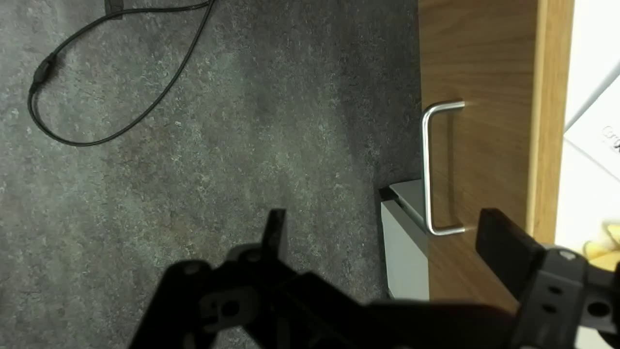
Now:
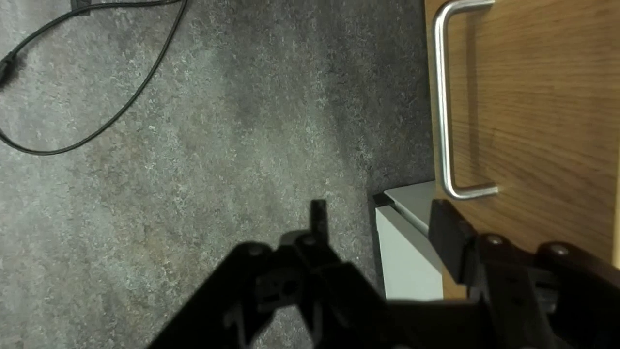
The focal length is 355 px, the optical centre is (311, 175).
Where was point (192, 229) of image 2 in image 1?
[213, 215]
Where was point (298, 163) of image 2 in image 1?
[310, 157]
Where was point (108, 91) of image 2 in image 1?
[139, 90]
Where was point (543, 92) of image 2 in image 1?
[489, 178]
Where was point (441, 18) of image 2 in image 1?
[426, 117]
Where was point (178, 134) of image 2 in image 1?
[201, 129]
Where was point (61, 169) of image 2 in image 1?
[97, 159]
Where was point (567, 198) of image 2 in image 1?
hidden
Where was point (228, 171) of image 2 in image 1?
[247, 164]
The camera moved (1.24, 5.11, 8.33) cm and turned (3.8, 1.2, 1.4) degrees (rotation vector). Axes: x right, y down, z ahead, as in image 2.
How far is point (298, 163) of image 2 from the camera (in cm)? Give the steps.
In image 1: (310, 157)
Lens distortion: small
Corrected for the turn = (310, 157) rotated by (-3.8, -1.2, -1.4) degrees = (302, 181)
Shift in y = 181 − 163 = 18 px
Pixels from centre = 181 − 175 = 6 px
Depth = (focal length × move down − pixels from centre × move ahead) / shift = (355 × 5.11 − 6 × 8.33) / 18 = (1814.05 − 49.98) / 18 = 1764.07 / 18 = 98.0 cm
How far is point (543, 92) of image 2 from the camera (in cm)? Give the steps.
In image 1: (489, 178)
Lens distortion: small
Corrected for the turn = (489, 178) rotated by (-3.8, -1.2, -1.4) degrees = (480, 197)
Shift in y = 197 − 92 = 105 px
Pixels from centre = 197 − 175 = 22 px
Depth = (focal length × move down − pixels from centre × move ahead) / shift = (355 × 5.11 − 22 × 8.33) / 105 = (1814.05 − 183.26) / 105 = 1630.79 / 105 = 15.5 cm
